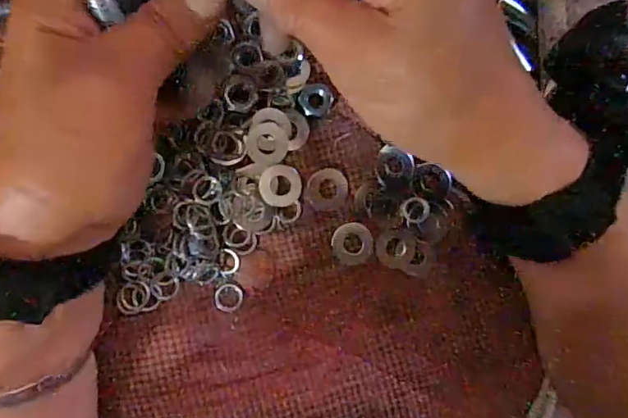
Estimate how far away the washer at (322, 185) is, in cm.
24.4
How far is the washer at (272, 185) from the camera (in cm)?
23.8
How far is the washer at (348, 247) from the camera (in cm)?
24.4
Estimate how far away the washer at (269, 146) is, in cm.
23.8
